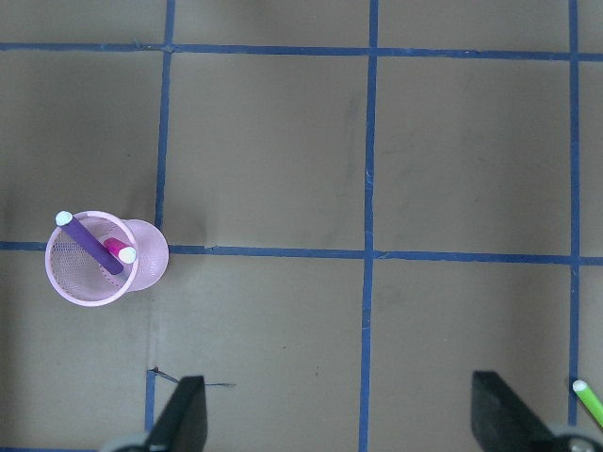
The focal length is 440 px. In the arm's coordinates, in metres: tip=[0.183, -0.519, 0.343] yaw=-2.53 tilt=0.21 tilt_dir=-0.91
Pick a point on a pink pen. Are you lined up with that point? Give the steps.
Pink pen: at (118, 249)
Spot straight below the gripper: (319, 306)
Error right in the image: about -0.201 m
Error up in the image: about 0.067 m
Image right, in the arm's axes = (cos(yaw), sin(yaw)) = (cos(-2.53), sin(-2.53)) = (-0.819, -0.574)
Image up, in the arm's axes = (-sin(yaw), cos(yaw)) = (0.574, -0.819)
Move = error right * image right + error up * image up = -0.201 * (-0.819, -0.574) + 0.067 * (0.574, -0.819) = (0.203, 0.061) m
Target = tip + move = (0.183, -0.519) + (0.203, 0.061) = (0.386, -0.458) m
Length of the move = sqrt(0.203^2 + 0.061^2) = 0.212 m
Lined up (within 0.02 m)? 0.212 >= 0.02, so no
